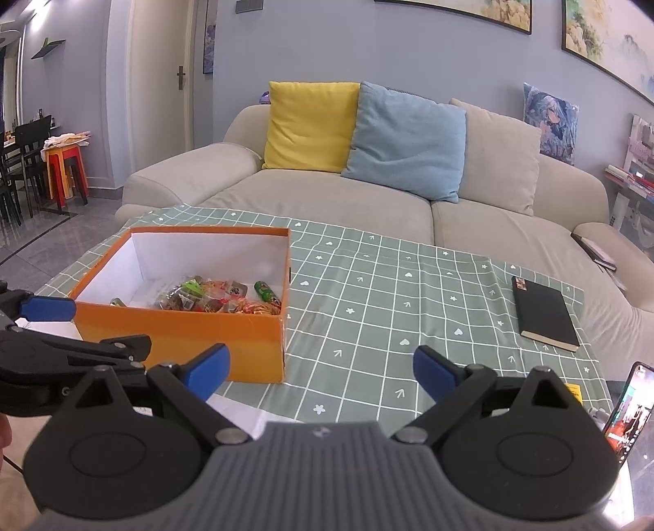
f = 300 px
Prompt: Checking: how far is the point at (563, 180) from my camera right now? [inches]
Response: Approximately 40.1 inches.

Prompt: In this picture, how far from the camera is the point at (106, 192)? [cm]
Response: Maybe 197.6 centimeters.

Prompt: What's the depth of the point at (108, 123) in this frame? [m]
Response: The camera is 1.683 meters from the point at (108, 123).

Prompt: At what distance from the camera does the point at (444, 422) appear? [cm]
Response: Around 6.0 centimeters.

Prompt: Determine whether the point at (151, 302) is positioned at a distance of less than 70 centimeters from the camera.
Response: yes

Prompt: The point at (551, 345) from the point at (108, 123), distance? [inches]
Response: The distance is about 107.0 inches.

